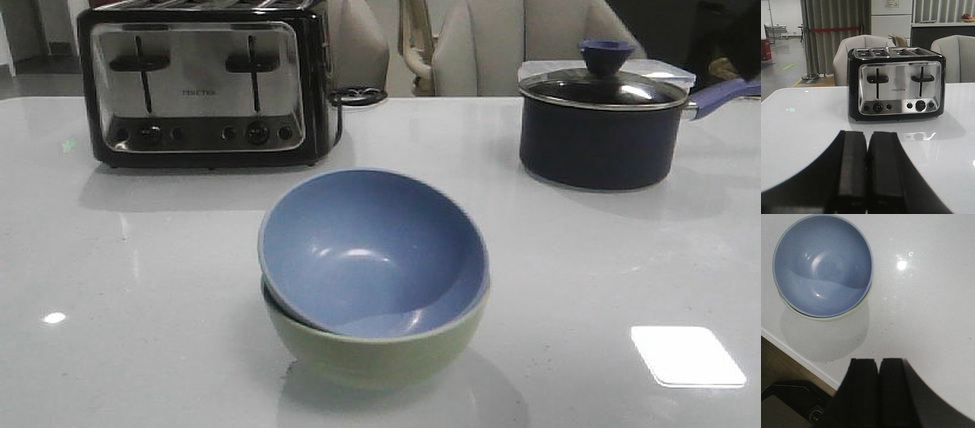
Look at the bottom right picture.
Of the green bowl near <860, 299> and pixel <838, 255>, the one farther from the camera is pixel <838, 255>.
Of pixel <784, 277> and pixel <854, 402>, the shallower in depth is pixel <854, 402>.
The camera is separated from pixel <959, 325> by 13.3 inches.
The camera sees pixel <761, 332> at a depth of 13.8 inches.
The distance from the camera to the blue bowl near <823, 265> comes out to 14.0 inches.
